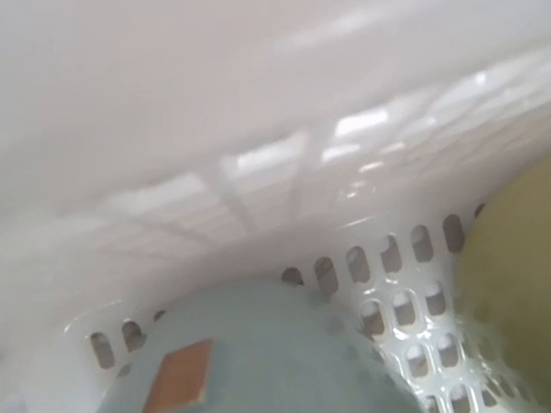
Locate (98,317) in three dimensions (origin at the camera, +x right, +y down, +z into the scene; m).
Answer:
(-0.050, 0.029, 0.130)

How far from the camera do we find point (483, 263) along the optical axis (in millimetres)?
116

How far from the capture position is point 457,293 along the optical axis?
5.12 inches

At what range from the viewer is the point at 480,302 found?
11.6cm

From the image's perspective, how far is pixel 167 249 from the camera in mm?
129

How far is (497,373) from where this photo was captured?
0.12m

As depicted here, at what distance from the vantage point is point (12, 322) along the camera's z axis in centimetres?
12.9

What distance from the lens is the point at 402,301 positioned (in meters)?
0.13

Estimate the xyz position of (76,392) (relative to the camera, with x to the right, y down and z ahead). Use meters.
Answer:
(-0.057, 0.050, 0.133)

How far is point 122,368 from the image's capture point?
12.7cm

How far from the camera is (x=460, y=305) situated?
129 millimetres
